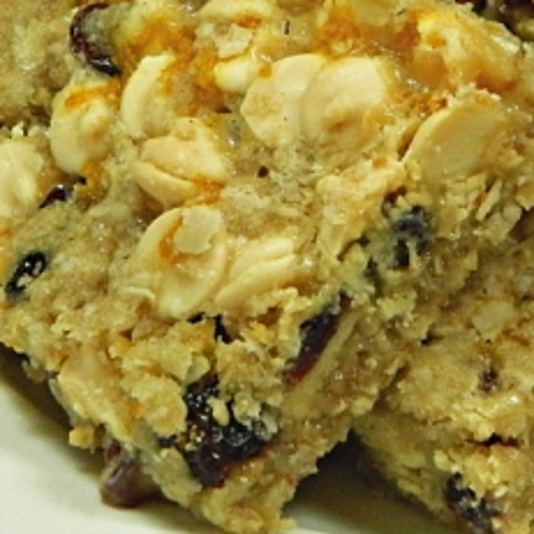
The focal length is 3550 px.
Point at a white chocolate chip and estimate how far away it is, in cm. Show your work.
Location: (181, 260)
Edge pixels: (160, 313), (204, 206)
Size in pixels = sqrt((204 - 160)^2 + (313 - 206)^2) = 116 px
True size ≈ 1.2 cm
Distance from the camera = focal length * true size / size in pixels = 3550 * 1.2 / 116 = 36.7 cm
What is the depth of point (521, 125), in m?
0.363
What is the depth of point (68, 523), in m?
0.357
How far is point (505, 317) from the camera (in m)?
0.373
